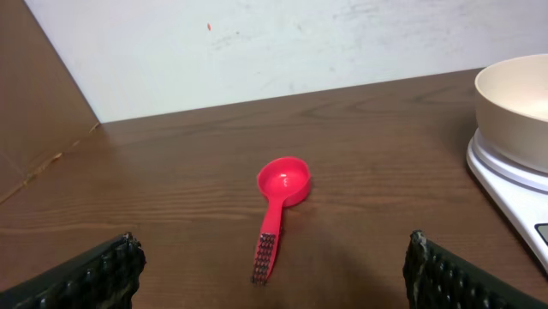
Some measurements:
### Compute the distance along the gripper's forward axis from the finger tips to the white scale at [515, 184].
A: 16 cm
B: 23 cm
C: 11 cm
D: 7 cm
A

### How far in front of the tool tip does the red scoop at [284, 176] sit along the tool axis, ignoring sideways offset?
A: 12 cm
B: 24 cm
B

### need to line the fingers up with the red scoop at [284, 176], which way, left or right?
A: left
B: right
B

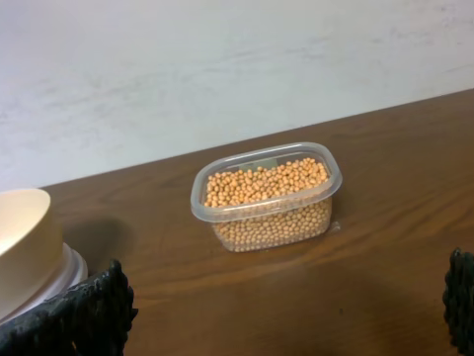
### Compute the distance along the gripper's forward axis from the finger tips to the white bowl at [23, 266].
A: 47 cm
B: 32 cm
C: 21 cm
D: 14 cm
D

### need to line the fingers up with the white bowl at [23, 266], which way, left or right?
A: left
B: right
A

